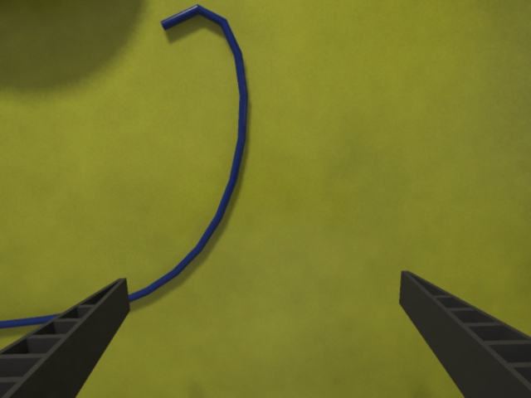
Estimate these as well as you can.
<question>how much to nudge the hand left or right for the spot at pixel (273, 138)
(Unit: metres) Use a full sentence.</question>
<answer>Lining my fingers up with the spot at pixel (273, 138) takes a sideways move of 0.004 m to the right.</answer>
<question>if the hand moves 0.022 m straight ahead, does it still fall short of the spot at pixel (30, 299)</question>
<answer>yes</answer>
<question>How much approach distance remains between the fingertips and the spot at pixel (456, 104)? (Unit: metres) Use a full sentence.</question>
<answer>Moving straight along its axis, the tool tip reaches the level of the spot at pixel (456, 104) after 0.042 m.</answer>
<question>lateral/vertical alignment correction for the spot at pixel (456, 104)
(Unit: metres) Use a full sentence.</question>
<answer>You point straight at the spot at pixel (456, 104) after moving 0.088 m to the right and 0.070 m up.</answer>
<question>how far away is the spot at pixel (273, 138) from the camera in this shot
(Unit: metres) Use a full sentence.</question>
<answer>The estimated depth of the spot at pixel (273, 138) from the camera is 0.158 m.</answer>
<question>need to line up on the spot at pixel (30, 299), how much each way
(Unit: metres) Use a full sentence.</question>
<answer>Depth aside, aligning with the spot at pixel (30, 299) needs a move of 0.116 m to the left and 0.023 m down.</answer>
